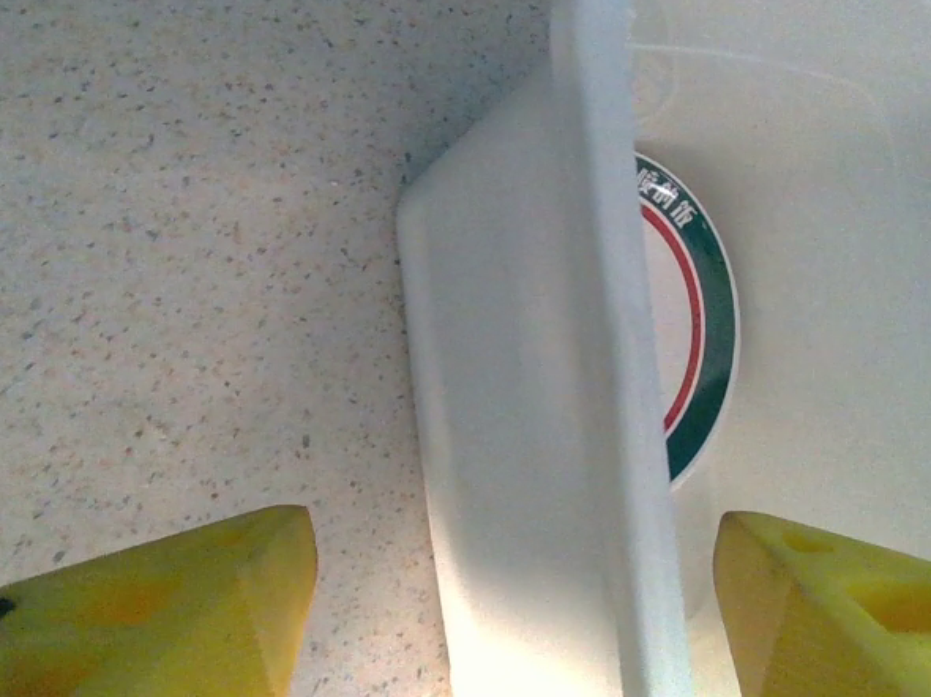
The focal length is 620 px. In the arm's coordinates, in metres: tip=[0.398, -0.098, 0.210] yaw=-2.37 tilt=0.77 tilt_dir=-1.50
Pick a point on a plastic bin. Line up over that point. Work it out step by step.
Plastic bin: pixel (822, 82)
Where the gripper would land: (270, 432)
Offset right in the image ≈ 0.173 m
Offset up in the image ≈ 0.140 m
Image right, in the arm's axes = (cos(yaw), sin(yaw)) = (cos(-2.37), sin(-2.37)) = (-0.717, -0.697)
Image up, in the arm's axes = (-sin(yaw), cos(yaw)) = (0.697, -0.717)
Move = offset right × image right + offset up × image up = 0.173 × (-0.717, -0.697) + 0.140 × (0.697, -0.717) = (-0.026, -0.221) m
New position = tip + move = (0.398, -0.098) + (-0.026, -0.221) = (0.372, -0.319) m
Length of the move = √((-0.026)² + (-0.221)²) = 0.223 m
Lined up to begin with (within 0.02 m)? 0.223 ≥ 0.02, so no
